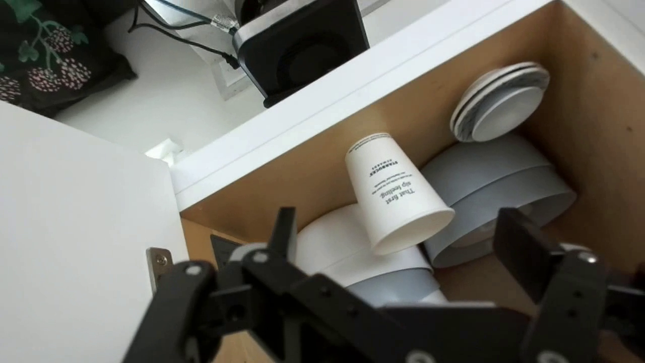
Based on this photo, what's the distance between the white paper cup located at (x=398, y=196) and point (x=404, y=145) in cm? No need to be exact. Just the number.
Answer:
10
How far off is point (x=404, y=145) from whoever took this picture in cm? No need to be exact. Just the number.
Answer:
41
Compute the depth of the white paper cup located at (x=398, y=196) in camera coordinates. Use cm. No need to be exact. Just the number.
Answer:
32
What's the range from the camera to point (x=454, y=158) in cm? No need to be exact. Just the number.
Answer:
44
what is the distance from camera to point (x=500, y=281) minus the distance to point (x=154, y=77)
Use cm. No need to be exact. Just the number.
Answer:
-51
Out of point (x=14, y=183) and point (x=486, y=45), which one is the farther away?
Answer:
point (x=486, y=45)
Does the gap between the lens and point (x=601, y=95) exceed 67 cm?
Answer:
Nope
